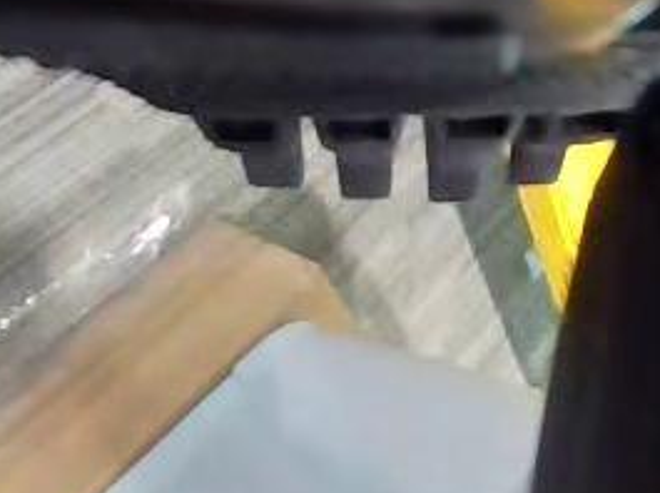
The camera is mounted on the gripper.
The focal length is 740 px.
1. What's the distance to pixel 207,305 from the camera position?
~63.7 cm
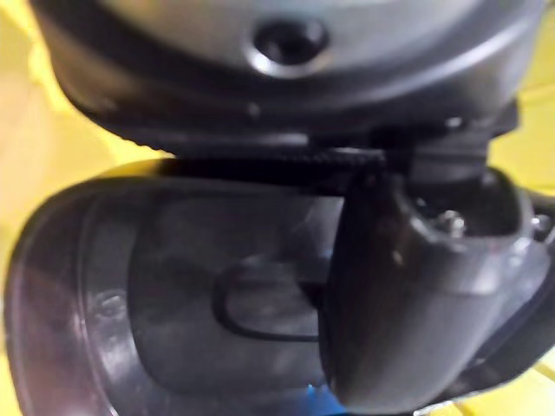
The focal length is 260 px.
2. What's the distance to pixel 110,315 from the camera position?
~11.7 cm
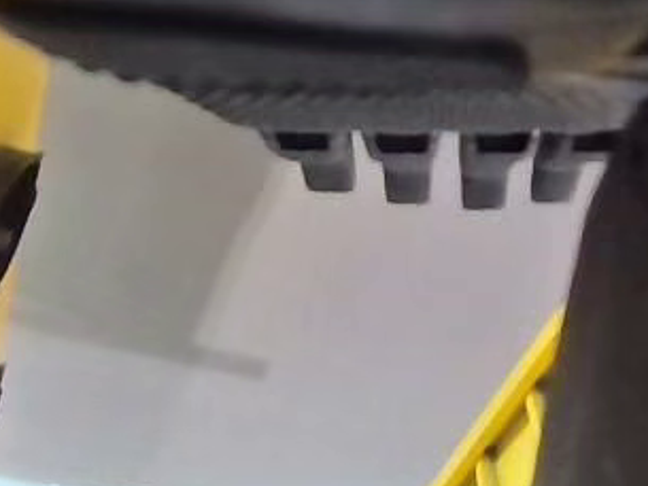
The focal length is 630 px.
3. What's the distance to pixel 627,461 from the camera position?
~5.4 cm
